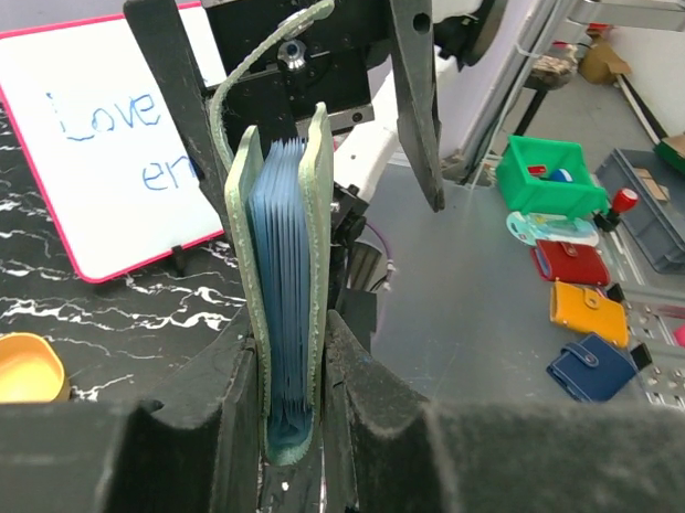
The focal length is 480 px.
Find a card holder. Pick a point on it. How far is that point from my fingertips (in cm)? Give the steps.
Where the fingertips would meet: pixel (290, 309), depth ~ 14.9 cm
Card holder: pixel (588, 313), depth ~ 70.7 cm
Forward = object depth - fingertip depth = 70.7 - 14.9 = 55.8 cm
Right of the fingertips ~ 43.5 cm
Down from the fingertips ~ 7.4 cm
Straight-line distance = sqrt(forward**2 + right**2 + down**2) = sqrt(55.8**2 + 43.5**2 + 7.4**2) = 71.1 cm
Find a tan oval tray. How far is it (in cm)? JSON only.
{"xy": [9, 372], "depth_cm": 52.4}
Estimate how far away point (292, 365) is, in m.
0.11
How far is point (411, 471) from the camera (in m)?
0.04
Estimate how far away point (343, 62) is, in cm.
25.0
